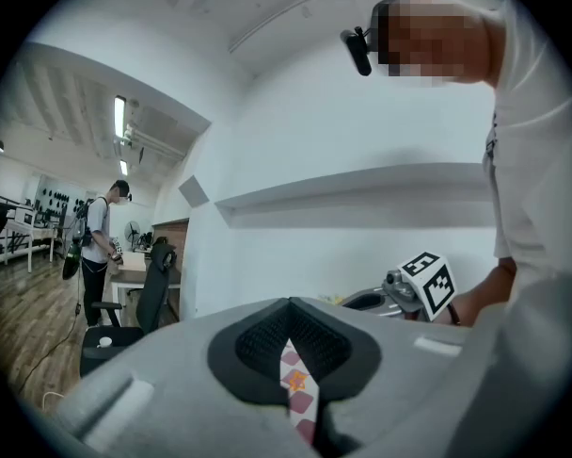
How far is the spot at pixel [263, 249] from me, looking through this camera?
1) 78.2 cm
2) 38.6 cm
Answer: 1
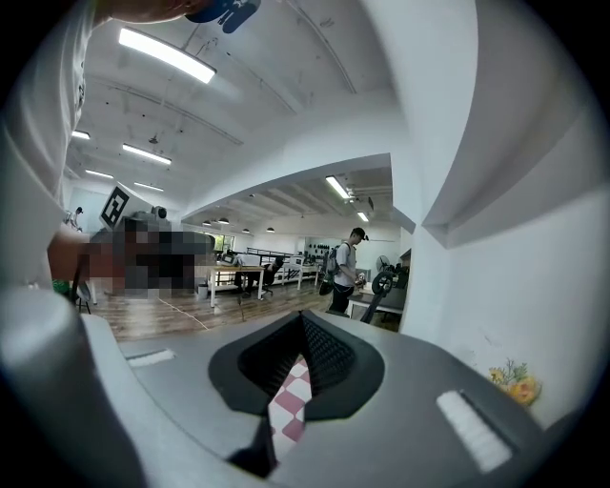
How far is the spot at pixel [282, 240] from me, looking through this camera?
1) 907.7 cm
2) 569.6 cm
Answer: 2
